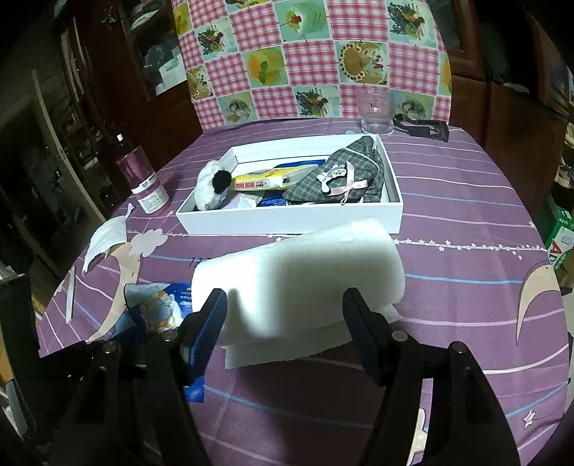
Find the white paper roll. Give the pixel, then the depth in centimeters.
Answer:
[301,272], 13.4 centimeters

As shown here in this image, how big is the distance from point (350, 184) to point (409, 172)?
0.552 ft

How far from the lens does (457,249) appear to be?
0.177 meters

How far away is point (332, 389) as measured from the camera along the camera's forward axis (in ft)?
0.414

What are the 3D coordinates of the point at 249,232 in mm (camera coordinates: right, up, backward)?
(-41, 5, -258)

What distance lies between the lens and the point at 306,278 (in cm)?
13.3

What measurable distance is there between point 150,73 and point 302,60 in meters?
0.657

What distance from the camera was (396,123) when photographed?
0.386 meters

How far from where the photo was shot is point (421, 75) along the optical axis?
0.334 m

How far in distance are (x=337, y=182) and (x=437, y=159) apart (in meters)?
0.249

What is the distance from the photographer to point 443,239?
19.0 cm

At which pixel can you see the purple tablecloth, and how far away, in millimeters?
(466, 287), 147 millimeters

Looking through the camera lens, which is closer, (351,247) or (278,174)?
(351,247)

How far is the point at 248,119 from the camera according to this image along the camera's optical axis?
2.024 ft

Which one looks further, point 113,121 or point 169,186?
point 113,121

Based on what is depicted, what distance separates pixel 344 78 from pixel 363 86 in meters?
0.051

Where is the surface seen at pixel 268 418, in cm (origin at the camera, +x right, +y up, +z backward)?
(-1.1, -13.1, -11.8)

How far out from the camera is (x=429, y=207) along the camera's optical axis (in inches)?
8.94
